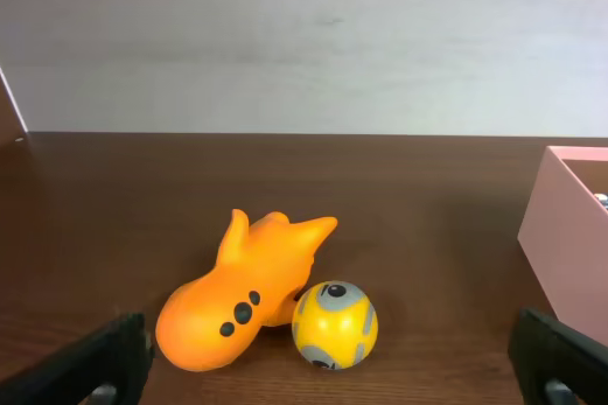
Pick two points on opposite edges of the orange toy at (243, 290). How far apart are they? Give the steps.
Real span ≈ 12.7 cm
Edge pixels: (185, 369), (292, 224)
Span in the image = √((292 - 185)² + (369 - 224)²) = 180 px
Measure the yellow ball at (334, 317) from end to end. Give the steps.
Real span ≈ 5.6 cm
Edge pixels: (334, 281), (334, 369)
Span in the image = 369 - 281 = 88 px
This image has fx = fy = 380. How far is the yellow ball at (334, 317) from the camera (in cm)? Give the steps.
Distance = focal length · real span / span in the image = 380 · 5.6 / 88 = 24.2 cm
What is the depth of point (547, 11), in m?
0.512
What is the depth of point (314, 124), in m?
0.613
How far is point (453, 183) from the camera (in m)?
0.479
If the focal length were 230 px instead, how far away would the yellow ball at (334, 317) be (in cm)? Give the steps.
Distance = focal length · real span / span in the image = 230 · 5.6 / 88 = 14.6 cm
